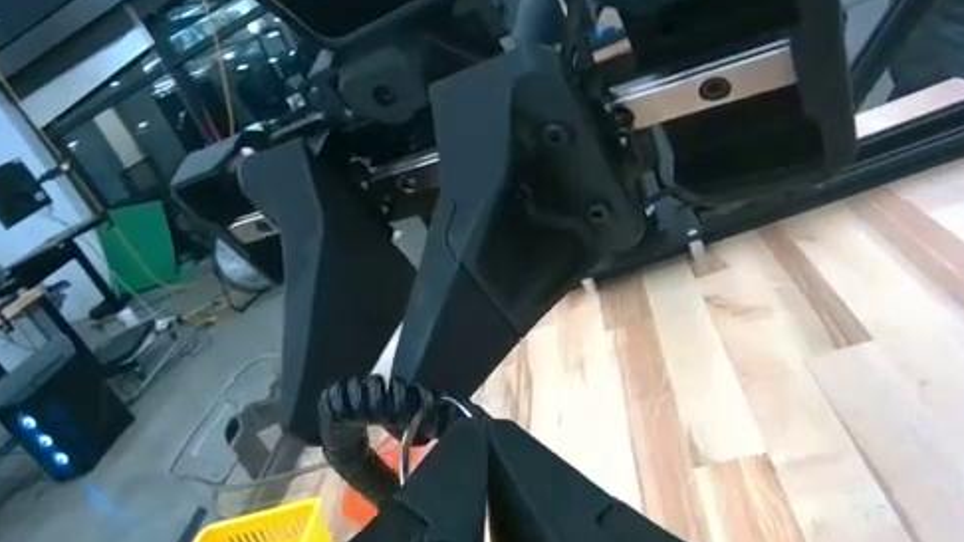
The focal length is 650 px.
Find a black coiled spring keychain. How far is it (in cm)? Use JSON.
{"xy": [391, 404], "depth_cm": 13.5}
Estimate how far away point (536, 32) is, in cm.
16.6
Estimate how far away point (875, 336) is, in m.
0.434
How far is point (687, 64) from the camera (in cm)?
13.7
